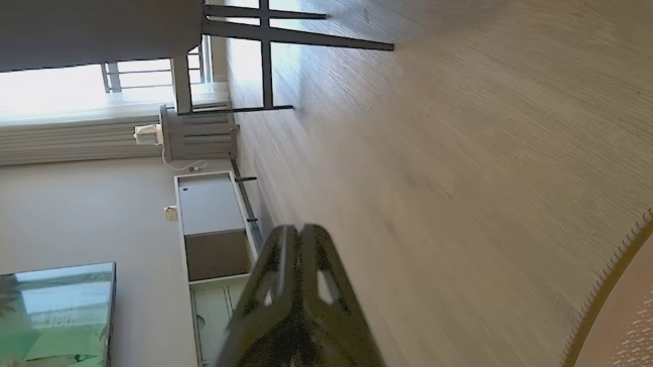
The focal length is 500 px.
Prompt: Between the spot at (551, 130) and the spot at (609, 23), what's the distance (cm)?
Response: 16.2 cm

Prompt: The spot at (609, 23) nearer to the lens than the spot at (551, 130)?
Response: yes

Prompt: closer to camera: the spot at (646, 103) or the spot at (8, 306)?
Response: the spot at (646, 103)

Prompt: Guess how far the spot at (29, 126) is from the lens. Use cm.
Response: 390.3 cm

